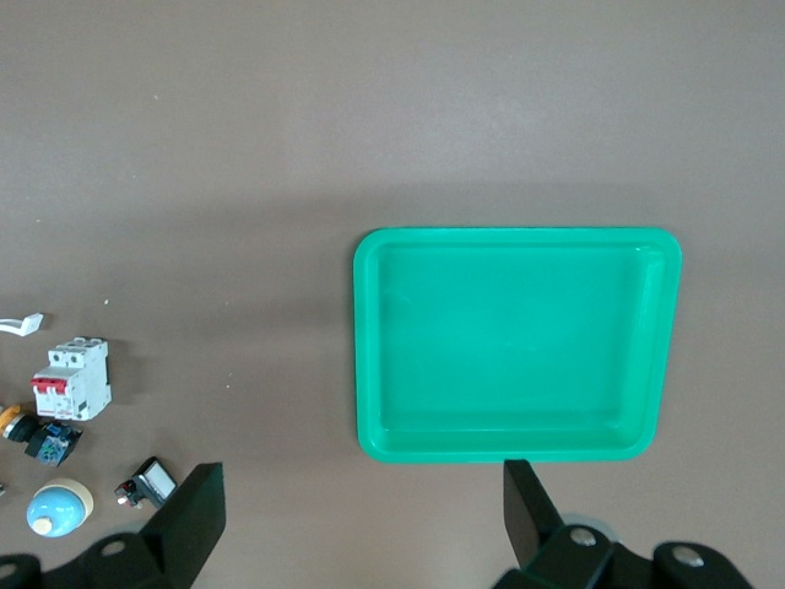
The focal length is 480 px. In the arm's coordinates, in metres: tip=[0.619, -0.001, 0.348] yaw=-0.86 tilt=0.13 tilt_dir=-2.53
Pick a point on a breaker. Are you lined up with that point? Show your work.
Breaker: pixel (71, 389)
Where the gripper would land: (385, 272)
Offset right in the image ≈ -0.312 m
Offset up in the image ≈ -0.101 m
Image right, in the arm's axes = (cos(yaw), sin(yaw)) = (cos(-0.86), sin(-0.86)) = (0.652, -0.758)
Image up, in the arm's axes = (-sin(yaw), cos(yaw)) = (0.758, 0.652)
Move = offset right × image right + offset up × image up = -0.312 × (0.652, -0.758) + (-0.101) × (0.758, 0.652) = (-0.280, 0.171) m
New position = tip + move = (0.619, -0.001) + (-0.280, 0.171) = (0.339, 0.170) m
Distance to move = √((-0.280)² + 0.171²) = 0.328 m
Lined up (within 0.02 m)? 0.328 ≥ 0.02, so no
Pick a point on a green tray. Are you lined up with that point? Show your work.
Green tray: pixel (508, 342)
Where the gripper would land: (385, 272)
Offset right in the image ≈ 0.134 m
Offset up in the image ≈ -0.081 m
Image right, in the arm's axes = (cos(yaw), sin(yaw)) = (cos(-0.86), sin(-0.86)) = (0.652, -0.758)
Image up, in the arm's axes = (-sin(yaw), cos(yaw)) = (0.758, 0.652)
Move = offset right × image right + offset up × image up = 0.134 × (0.652, -0.758) + (-0.081) × (0.758, 0.652) = (0.026, -0.154) m
New position = tip + move = (0.619, -0.001) + (0.026, -0.154) = (0.645, -0.155) m
Distance to move = √(0.026² + (-0.154)²) = 0.156 m
Lined up (within 0.02 m)? 0.156 ≥ 0.02, so no
